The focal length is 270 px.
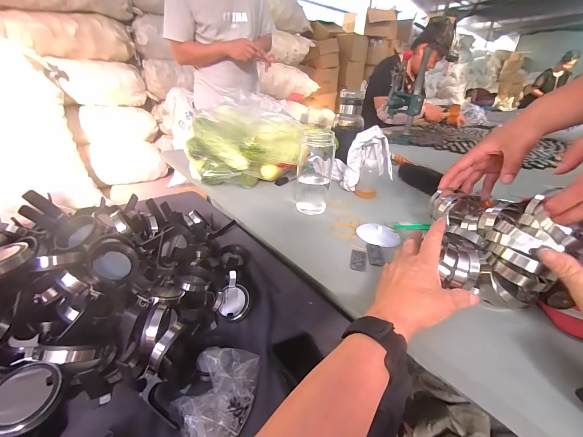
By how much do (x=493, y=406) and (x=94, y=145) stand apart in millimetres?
2896

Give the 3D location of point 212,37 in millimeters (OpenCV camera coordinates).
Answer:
(-347, -791, 1177)

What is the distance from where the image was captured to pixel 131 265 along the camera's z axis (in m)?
0.47

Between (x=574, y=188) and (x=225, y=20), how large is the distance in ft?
4.45

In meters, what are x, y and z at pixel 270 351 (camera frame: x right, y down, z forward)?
(-0.037, 0.234, 0.475)

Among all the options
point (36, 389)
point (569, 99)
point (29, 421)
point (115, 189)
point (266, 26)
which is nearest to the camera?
point (29, 421)

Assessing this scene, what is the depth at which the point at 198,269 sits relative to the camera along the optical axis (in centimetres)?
53.3

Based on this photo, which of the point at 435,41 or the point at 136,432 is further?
the point at 435,41

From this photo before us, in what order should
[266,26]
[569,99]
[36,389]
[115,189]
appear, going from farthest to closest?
[115,189]
[266,26]
[569,99]
[36,389]

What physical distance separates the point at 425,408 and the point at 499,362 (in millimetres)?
356

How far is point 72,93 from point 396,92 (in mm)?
2405

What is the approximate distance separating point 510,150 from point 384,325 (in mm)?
379

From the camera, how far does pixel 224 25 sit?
1.18 meters

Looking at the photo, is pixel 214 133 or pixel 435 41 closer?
pixel 214 133

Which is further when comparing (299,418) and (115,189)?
(115,189)

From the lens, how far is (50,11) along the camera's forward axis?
6.101 feet

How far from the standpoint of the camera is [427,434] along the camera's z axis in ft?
1.63

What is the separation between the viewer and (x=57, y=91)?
1960 millimetres

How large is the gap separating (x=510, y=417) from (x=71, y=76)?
2867mm

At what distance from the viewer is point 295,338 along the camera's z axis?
1.681 feet

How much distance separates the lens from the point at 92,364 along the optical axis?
35.8 cm

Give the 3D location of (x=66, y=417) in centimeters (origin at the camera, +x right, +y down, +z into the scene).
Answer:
(-31.1, 27.5, 37.1)

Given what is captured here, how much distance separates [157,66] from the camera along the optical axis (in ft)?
7.32
